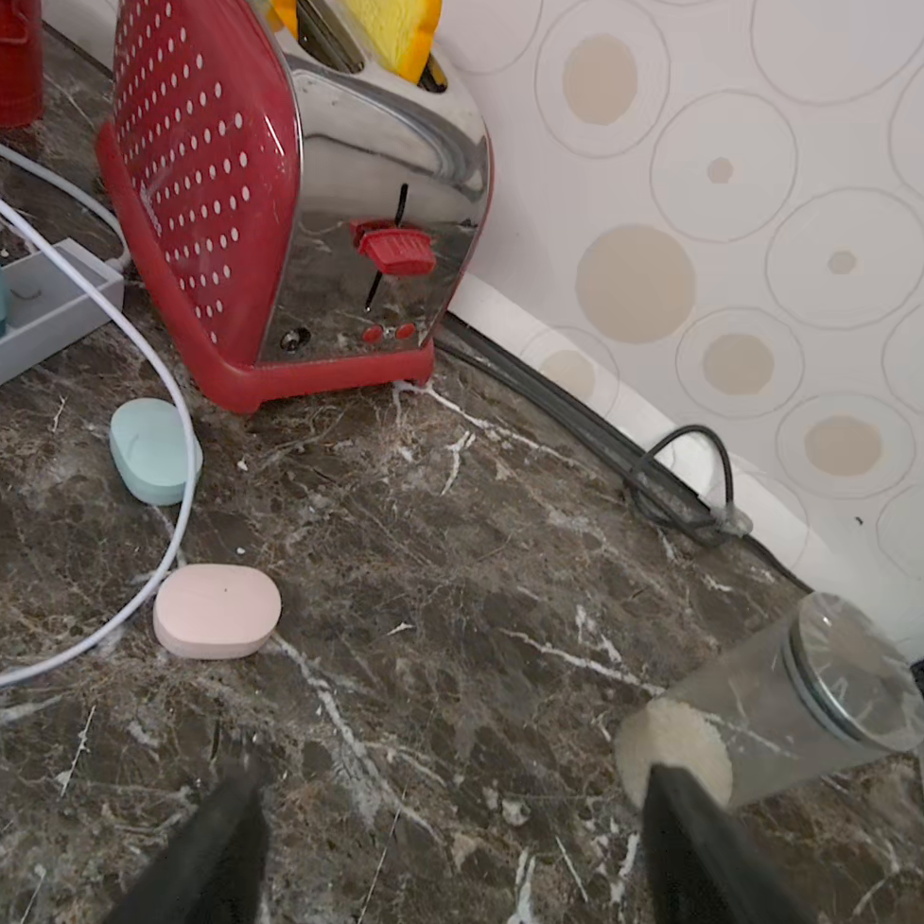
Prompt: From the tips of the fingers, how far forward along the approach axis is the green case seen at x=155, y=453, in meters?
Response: 0.244 meters.

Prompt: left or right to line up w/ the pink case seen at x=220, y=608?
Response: Left.

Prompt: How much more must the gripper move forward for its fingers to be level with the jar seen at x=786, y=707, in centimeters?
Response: 14.9 centimeters.

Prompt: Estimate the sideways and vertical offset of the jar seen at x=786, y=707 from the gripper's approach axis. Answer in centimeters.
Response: 15.1 centimeters to the right; 14.3 centimeters down.

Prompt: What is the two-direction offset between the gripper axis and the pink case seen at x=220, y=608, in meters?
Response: 0.117 meters to the left; 0.119 meters down.

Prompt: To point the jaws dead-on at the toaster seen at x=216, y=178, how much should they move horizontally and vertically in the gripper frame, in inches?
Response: 5.1 inches to the left; 2.2 inches up.

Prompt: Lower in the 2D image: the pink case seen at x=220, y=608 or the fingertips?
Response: The fingertips.

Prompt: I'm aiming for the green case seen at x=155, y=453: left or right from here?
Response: Left.

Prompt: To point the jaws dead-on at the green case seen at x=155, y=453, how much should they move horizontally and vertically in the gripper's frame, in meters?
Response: 0.165 meters to the left; 0.071 meters down.

